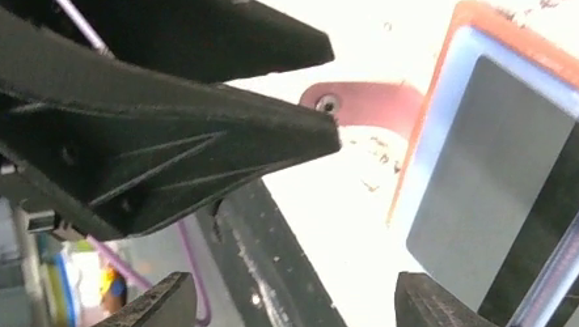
Does pixel (316, 189) appear deeper in the image than pixel (174, 206)?

Yes

Depth to pixel (480, 55), please. Tell me briefly.

Its depth is about 18.5 centimeters.

Of the two, pixel (461, 147) and pixel (317, 300), which one is farther back? Tell me briefly.

Looks like pixel (317, 300).

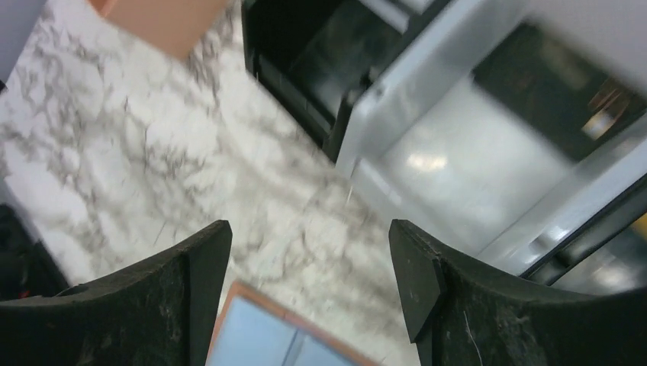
Does pixel (477, 33) appear deeper in the image than pixel (594, 197)?

Yes

Depth to pixel (405, 350), please. Tell me briefly.

Its depth is about 24.3 centimeters.

Of the two, pixel (262, 62) and pixel (120, 209), which one is farther back? Tell me briefly.

Looks like pixel (120, 209).

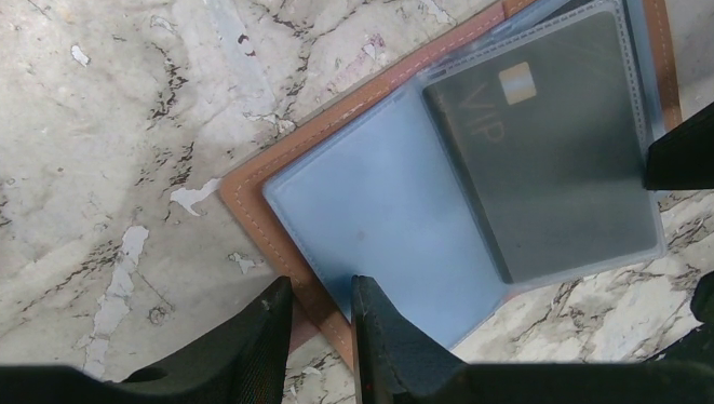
Does pixel (364, 96) appear deeper in the image than pixel (21, 45)?

Yes

Depth to pixel (438, 256), please. Tell me briefly.

Its depth is about 16.3 centimeters.

Of the two, pixel (657, 287) and pixel (699, 120), which one is farther back? Tell me briefly.

Looks like pixel (657, 287).

